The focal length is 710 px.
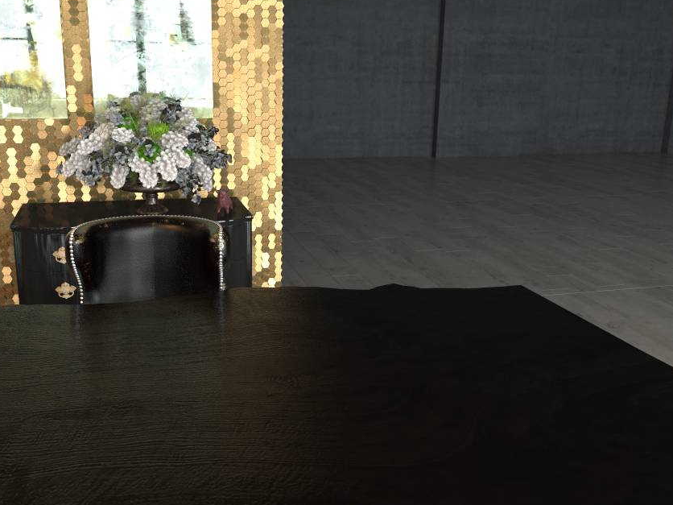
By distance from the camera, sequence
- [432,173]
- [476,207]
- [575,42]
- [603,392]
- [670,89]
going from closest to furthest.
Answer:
[603,392] < [476,207] < [432,173] < [575,42] < [670,89]

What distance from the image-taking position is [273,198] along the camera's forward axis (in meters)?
4.74

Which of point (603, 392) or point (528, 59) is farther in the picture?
point (528, 59)

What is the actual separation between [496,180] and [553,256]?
4059 millimetres

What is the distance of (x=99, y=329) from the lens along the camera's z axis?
1846mm

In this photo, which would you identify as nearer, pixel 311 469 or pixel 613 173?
pixel 311 469

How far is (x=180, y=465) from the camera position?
1243 millimetres

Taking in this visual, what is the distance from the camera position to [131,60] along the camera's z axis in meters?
4.23

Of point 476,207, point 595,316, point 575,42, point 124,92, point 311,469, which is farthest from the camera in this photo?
point 575,42

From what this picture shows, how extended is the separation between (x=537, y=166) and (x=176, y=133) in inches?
345

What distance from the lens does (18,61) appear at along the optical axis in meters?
4.05

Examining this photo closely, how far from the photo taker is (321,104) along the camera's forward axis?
11586 millimetres

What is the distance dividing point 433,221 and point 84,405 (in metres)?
6.21

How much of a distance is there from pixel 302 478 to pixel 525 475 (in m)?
0.39

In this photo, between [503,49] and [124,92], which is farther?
[503,49]

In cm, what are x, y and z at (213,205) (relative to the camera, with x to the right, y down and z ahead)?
(-75, -28, 432)

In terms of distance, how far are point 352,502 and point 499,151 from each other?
12.0 m

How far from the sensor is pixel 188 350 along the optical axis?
1.73 metres

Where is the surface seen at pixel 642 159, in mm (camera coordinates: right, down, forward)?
(5366, -1622, 12607)

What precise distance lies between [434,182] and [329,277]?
469 cm

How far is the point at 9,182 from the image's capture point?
423 cm

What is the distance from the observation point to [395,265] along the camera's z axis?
5.80 meters

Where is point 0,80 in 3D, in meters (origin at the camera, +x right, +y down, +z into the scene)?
(-1.92, -0.98, 4.05)
